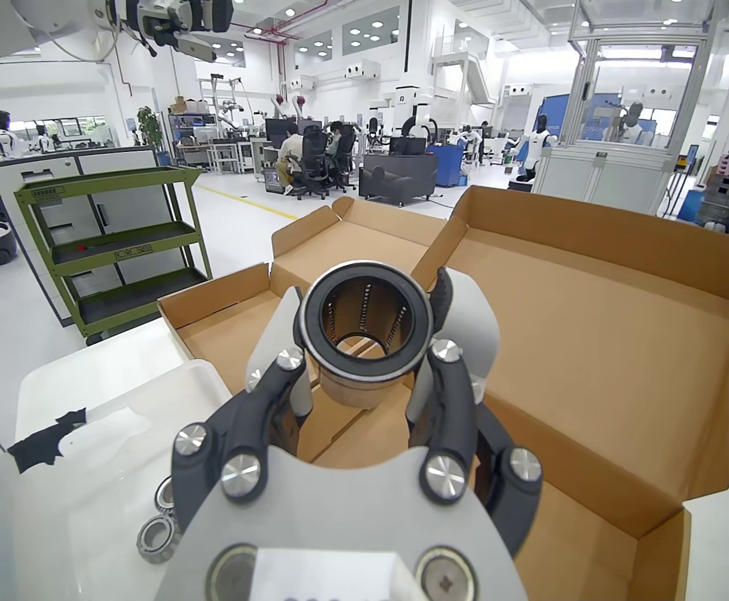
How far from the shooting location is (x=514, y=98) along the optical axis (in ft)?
15.840

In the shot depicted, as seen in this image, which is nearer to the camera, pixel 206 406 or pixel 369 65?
pixel 206 406

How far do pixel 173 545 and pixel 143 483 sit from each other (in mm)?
83

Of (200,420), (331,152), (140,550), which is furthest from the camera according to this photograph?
(331,152)

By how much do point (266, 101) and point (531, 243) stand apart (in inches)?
255.36

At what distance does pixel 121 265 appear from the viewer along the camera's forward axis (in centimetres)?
143.2

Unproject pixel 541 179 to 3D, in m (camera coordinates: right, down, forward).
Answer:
(1.533, -0.877, 2.152)

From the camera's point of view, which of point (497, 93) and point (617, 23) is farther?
point (497, 93)

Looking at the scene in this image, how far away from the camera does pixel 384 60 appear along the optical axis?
16.434 ft

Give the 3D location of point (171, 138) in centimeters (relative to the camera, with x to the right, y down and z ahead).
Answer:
(-324.9, -261.5, 466.8)

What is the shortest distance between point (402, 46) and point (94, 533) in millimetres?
6583

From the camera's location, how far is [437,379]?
0.080 m

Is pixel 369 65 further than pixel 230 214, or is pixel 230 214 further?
pixel 369 65

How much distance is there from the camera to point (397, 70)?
495.4 centimetres

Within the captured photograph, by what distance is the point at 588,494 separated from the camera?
0.231 metres

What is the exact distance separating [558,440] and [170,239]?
1544 mm

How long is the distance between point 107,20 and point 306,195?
3.410 meters

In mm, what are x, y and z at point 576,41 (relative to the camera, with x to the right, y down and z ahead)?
(1838, -2022, 2003)

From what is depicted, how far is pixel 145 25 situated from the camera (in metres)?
0.315

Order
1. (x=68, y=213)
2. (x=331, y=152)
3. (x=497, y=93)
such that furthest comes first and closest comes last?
(x=497, y=93) > (x=331, y=152) > (x=68, y=213)

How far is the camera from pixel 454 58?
476.8cm

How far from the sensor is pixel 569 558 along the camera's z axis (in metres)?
0.204

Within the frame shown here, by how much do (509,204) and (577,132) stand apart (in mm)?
2461
